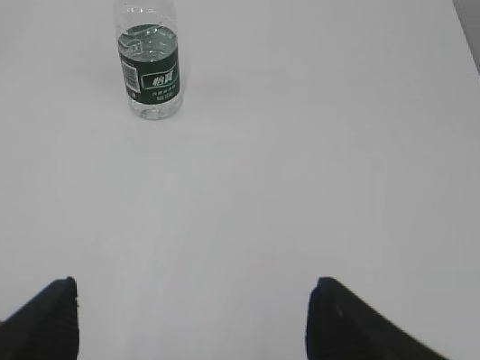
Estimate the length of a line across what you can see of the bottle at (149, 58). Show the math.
Actual size ≈ 5.5 cm
Opposite edges: (121, 61), (177, 56)
Size in the image = √((177 − 121)² + (61 − 56)²) = 56 px
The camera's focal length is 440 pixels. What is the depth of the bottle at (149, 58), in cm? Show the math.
Depth = focal length × actual size ÷ size in the image = 440 × 5.5 ÷ 56 = 43.2 cm
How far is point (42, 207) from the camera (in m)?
0.41
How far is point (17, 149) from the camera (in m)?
0.46
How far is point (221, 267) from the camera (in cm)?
37.7
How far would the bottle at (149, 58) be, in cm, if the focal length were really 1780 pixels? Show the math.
Depth = focal length × actual size ÷ size in the image = 1780 × 5.5 ÷ 56 = 174.8 cm
